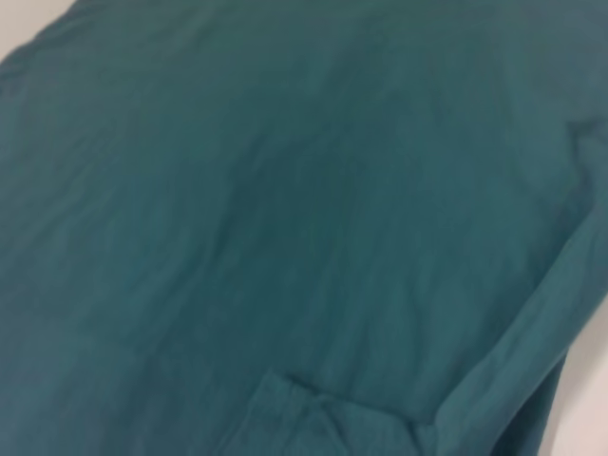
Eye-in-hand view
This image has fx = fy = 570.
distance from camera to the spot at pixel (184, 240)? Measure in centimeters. 31.5 cm
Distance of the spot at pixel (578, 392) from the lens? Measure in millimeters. 235 mm
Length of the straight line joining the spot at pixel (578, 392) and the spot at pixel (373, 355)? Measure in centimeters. 8.3 cm
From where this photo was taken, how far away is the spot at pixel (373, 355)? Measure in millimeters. 254 mm
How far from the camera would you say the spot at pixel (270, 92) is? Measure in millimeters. 393 mm
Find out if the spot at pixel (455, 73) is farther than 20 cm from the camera yes
